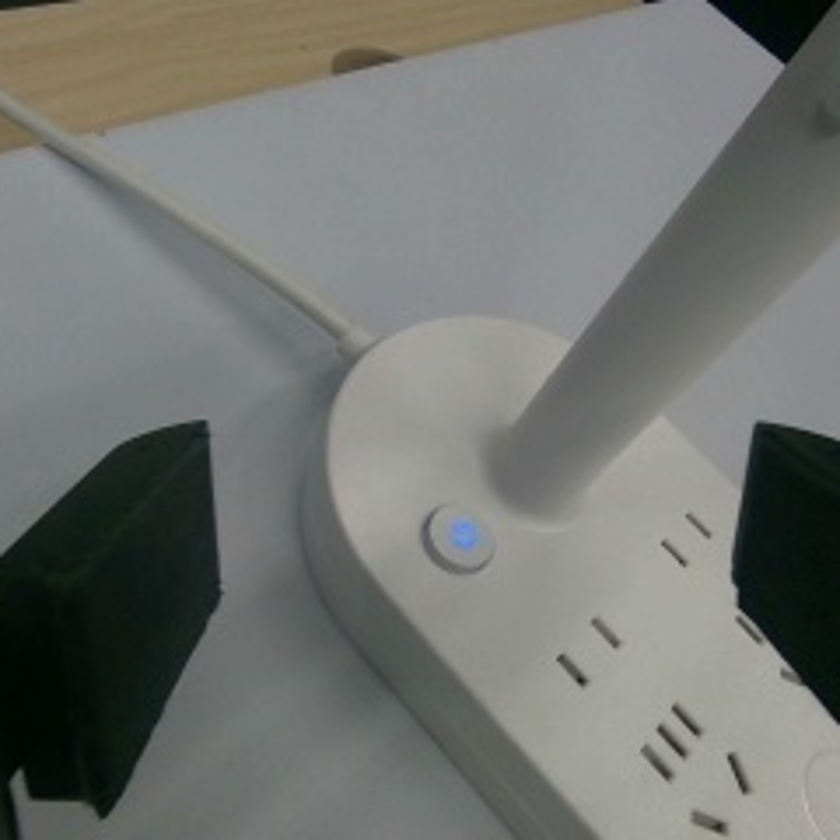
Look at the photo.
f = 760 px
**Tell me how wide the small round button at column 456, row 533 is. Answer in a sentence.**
The physical width of the small round button at column 456, row 533 comes out to 0.015 m.

